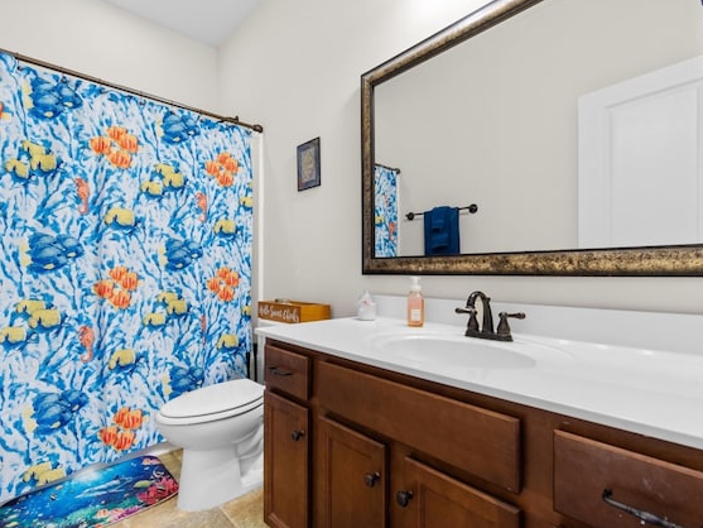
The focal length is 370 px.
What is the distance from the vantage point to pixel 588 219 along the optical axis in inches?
41.5

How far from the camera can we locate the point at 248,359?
7.73 feet

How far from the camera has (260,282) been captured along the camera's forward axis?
2436mm

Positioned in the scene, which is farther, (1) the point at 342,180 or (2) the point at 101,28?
(2) the point at 101,28

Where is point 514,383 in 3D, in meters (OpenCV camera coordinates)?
(0.31, 0.23, 0.70)

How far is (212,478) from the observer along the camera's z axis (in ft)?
5.32

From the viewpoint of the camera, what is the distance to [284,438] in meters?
1.26

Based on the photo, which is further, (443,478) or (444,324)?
(444,324)

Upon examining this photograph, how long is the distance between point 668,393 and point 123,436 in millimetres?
2232

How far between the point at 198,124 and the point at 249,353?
1423 millimetres

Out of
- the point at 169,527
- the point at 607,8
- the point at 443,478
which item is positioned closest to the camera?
the point at 443,478

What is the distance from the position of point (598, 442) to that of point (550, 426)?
2.9 inches

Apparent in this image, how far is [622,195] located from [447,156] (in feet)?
1.92

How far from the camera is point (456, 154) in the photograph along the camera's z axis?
4.45ft

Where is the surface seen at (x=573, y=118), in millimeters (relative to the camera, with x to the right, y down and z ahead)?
(660, -433, 1087)

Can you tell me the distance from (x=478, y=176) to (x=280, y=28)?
1.67 m

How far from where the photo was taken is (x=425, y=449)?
80 centimetres

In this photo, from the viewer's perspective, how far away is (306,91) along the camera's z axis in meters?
2.03

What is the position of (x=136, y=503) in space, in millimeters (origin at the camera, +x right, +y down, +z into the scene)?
(-956, 1066, 1625)

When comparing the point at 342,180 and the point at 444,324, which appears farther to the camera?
the point at 342,180

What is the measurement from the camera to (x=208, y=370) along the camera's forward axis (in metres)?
2.17

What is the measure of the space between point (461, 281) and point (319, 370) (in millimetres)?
617

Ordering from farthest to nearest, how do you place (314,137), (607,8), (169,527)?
(314,137) → (169,527) → (607,8)
